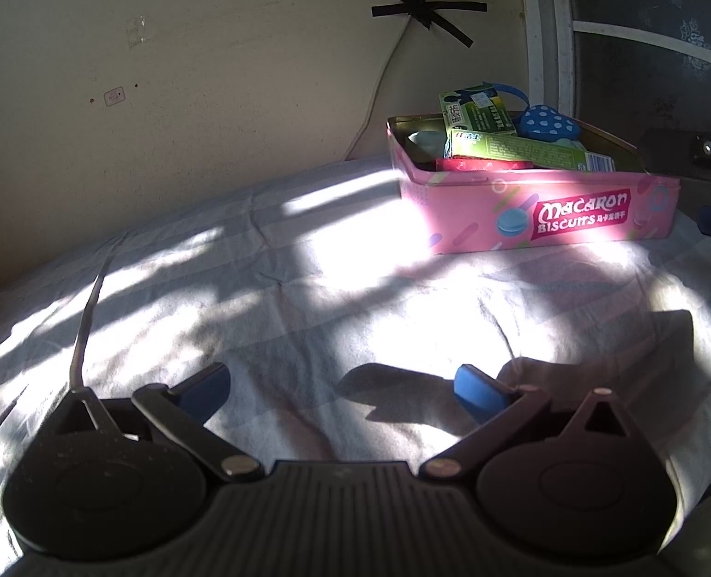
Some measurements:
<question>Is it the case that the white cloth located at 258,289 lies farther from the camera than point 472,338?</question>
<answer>yes</answer>
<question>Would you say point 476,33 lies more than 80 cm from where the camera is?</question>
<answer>no</answer>
